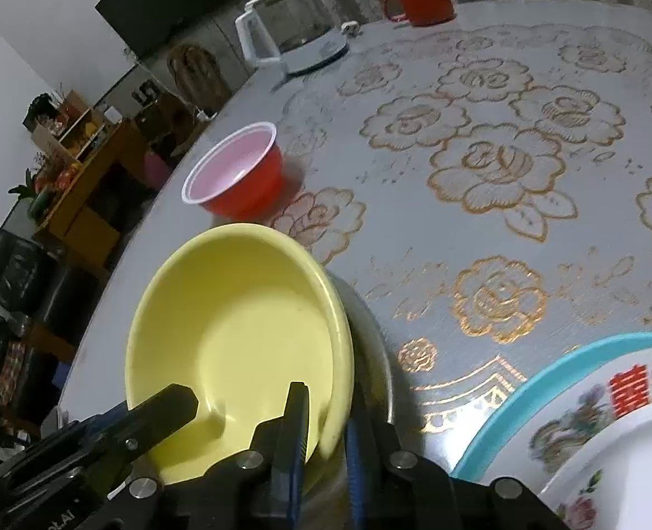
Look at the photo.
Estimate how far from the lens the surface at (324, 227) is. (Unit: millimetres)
Approx. 281 millimeters.
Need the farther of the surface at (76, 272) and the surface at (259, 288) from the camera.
The surface at (76, 272).
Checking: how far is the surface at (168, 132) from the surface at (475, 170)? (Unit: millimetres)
Approx. 2589 millimeters.
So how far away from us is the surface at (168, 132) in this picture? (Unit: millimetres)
Approx. 2283 millimeters.
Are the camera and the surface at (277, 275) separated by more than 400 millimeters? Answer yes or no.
No.
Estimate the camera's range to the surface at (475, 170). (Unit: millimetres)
Approx. 245 millimeters.
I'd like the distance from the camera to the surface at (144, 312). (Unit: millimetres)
Approx. 150 millimeters.
